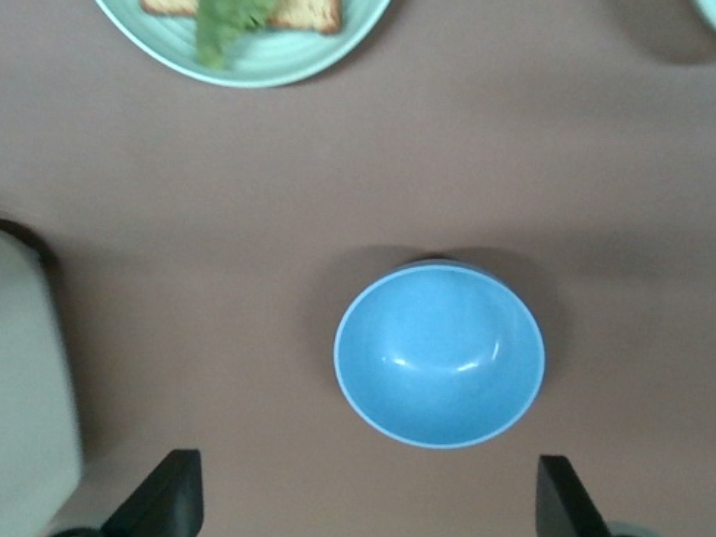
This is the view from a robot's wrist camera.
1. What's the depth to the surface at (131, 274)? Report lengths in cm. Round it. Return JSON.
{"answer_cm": 43}
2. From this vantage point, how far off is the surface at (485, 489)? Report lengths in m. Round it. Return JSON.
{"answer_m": 0.46}
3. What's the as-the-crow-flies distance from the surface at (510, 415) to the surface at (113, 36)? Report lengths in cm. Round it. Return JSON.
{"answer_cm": 35}
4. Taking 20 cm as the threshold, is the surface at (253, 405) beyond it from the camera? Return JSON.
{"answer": true}
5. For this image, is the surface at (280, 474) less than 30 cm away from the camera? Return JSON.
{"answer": false}
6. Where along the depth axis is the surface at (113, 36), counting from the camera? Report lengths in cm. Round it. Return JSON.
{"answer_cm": 37}
